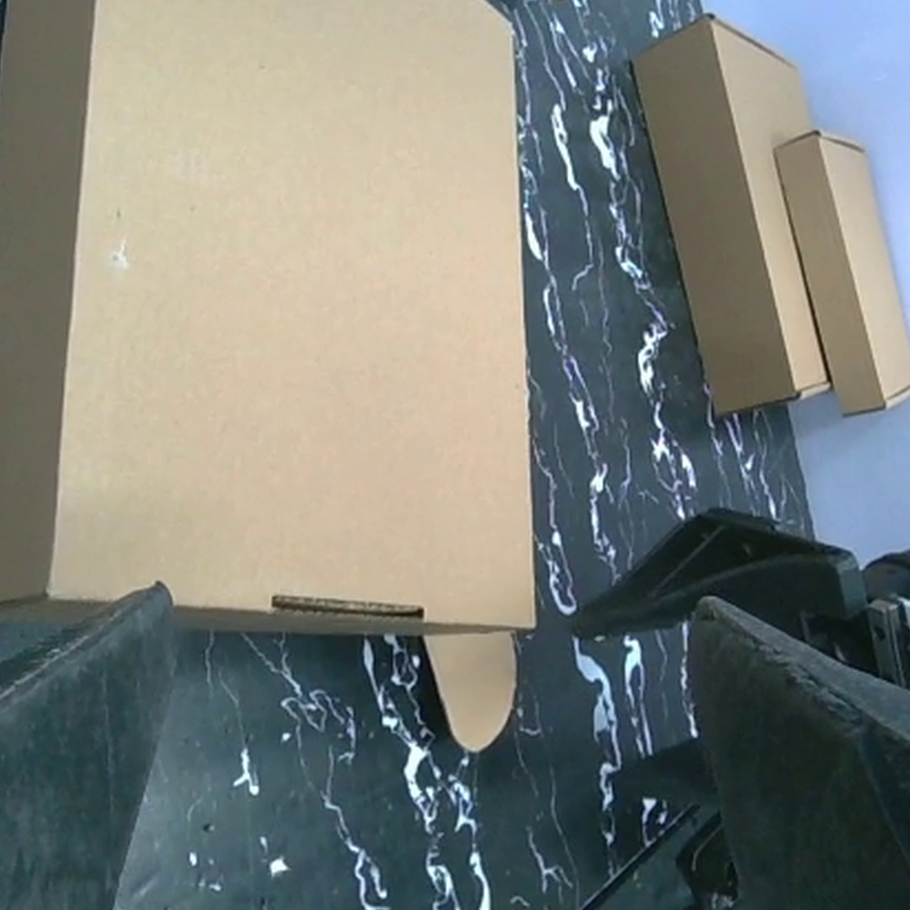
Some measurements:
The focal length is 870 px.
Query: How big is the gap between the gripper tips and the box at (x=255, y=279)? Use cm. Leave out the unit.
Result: 13.8
